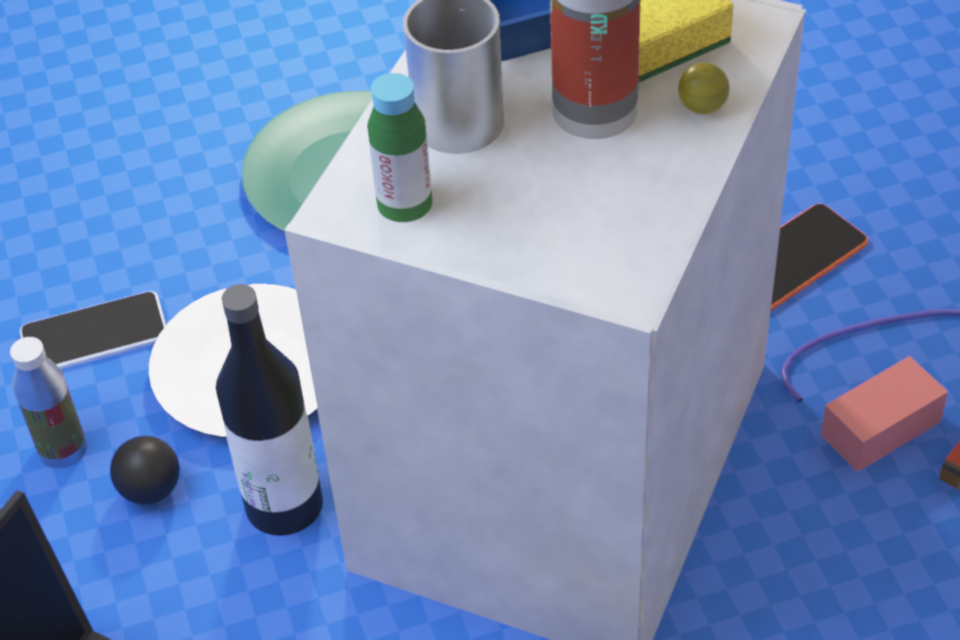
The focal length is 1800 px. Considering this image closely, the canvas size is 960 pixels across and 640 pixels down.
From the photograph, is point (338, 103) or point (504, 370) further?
point (338, 103)

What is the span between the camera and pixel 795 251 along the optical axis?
1.926 metres

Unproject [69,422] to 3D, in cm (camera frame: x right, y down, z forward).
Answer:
(-39.9, 10.0, 175.4)

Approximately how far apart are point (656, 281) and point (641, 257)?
1.01 inches

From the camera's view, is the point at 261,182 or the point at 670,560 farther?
the point at 261,182

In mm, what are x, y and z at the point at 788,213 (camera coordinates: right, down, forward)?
(338, -117, 1975)

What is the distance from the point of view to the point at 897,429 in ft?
5.686

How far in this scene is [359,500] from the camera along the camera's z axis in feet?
5.226

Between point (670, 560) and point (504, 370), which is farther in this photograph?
point (670, 560)

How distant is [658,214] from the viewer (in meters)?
1.342

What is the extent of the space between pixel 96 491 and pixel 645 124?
0.700 meters

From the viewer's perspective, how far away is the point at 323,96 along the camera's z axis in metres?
2.104

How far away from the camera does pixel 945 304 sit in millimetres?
1879

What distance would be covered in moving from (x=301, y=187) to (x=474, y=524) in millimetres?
615

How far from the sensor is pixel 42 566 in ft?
5.107

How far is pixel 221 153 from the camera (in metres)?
2.078

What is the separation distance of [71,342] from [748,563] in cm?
73.7
